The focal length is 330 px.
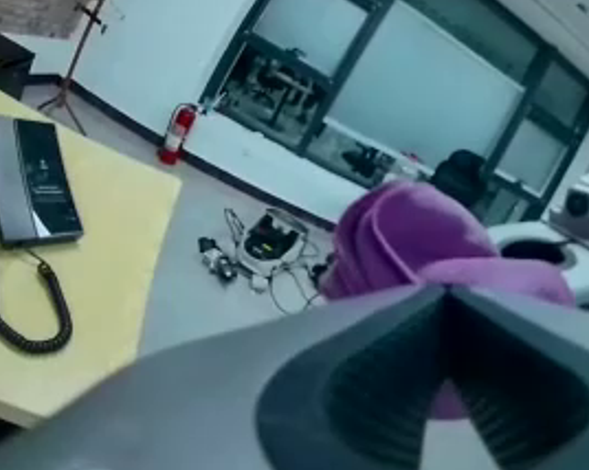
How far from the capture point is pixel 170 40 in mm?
2292

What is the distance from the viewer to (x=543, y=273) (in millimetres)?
122

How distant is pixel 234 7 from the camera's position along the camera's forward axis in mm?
2154

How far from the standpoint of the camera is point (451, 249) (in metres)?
0.139

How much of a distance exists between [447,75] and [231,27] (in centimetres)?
181.2

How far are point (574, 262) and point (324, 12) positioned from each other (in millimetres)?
2812

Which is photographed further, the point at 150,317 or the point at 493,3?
the point at 493,3

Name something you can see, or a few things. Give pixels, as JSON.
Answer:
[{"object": "telephone", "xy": [29, 181]}]

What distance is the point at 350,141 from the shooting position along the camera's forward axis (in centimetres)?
272.6

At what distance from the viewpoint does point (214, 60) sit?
7.774 ft

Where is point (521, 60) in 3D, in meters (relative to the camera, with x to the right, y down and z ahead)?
(2.035, -1.576, 2.269)

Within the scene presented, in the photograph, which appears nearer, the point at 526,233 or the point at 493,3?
the point at 526,233

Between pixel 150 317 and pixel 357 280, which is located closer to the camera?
pixel 357 280

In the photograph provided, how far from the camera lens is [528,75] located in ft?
7.586

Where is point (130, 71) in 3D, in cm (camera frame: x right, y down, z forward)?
(-130.6, -110.7, 240.3)

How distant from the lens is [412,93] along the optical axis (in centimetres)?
250.0

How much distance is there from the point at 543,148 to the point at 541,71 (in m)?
0.814

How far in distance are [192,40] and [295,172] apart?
127.2cm
